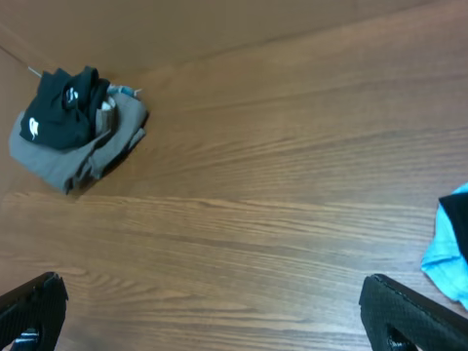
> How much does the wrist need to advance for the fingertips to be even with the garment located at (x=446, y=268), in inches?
8.3 in
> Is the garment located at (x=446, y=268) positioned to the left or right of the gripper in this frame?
right
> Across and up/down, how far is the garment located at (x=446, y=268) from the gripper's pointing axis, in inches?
right: 10.4 in; down: 6.9 in
